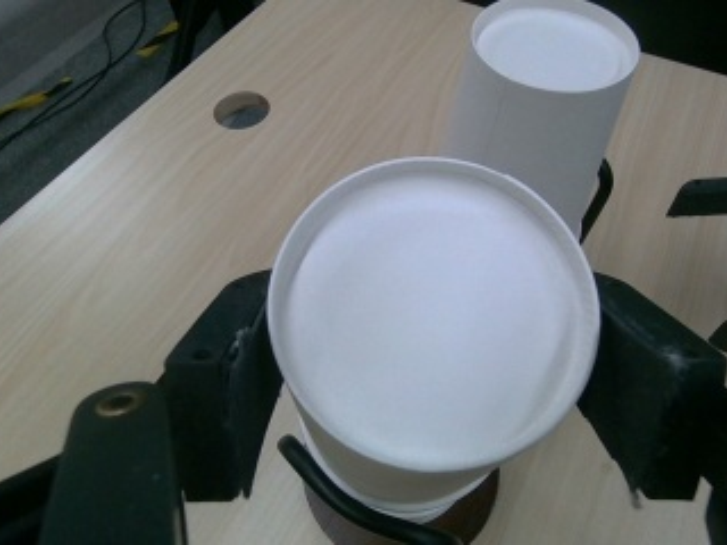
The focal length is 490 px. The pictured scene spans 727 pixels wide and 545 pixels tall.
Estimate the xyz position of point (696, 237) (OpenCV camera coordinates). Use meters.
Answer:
(0.244, -0.026, 0.353)

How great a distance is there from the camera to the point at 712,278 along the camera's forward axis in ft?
1.099

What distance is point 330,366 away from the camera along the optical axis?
0.080 meters

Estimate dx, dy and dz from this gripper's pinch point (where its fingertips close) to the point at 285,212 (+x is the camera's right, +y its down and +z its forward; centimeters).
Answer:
(-7.2, -5.2, 26.3)

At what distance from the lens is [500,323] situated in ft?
0.268

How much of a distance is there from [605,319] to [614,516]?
23.5 cm

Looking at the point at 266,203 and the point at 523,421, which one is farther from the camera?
the point at 266,203

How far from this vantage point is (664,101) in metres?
0.430

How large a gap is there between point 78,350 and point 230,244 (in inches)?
4.74

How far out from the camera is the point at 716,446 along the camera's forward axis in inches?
2.71

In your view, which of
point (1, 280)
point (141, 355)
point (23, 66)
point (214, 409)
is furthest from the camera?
point (23, 66)

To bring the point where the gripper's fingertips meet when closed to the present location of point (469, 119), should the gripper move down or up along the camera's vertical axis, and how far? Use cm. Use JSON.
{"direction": "up", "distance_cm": 6.0}

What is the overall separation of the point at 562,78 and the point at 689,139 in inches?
13.42

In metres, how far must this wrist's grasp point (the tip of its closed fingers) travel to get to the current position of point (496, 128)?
0.080

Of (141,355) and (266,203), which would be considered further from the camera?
(266,203)

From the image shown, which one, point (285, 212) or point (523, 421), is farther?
point (285, 212)

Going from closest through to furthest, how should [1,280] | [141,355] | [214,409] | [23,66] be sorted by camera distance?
1. [214,409]
2. [141,355]
3. [1,280]
4. [23,66]

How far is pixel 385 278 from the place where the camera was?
0.085 metres

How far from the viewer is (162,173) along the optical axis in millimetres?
402

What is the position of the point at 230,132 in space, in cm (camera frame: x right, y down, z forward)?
(-11.4, -12.0, 42.4)

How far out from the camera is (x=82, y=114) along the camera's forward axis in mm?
1468

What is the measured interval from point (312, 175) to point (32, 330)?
223 mm

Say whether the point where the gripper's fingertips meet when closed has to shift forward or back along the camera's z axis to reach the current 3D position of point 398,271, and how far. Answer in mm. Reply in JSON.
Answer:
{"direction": "back", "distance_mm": 27}

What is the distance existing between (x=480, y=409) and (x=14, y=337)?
354 millimetres

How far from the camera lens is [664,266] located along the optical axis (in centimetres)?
34.1

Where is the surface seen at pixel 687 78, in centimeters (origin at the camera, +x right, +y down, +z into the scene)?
(30.1, -18.0, 44.6)

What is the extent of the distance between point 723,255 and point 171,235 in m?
0.402
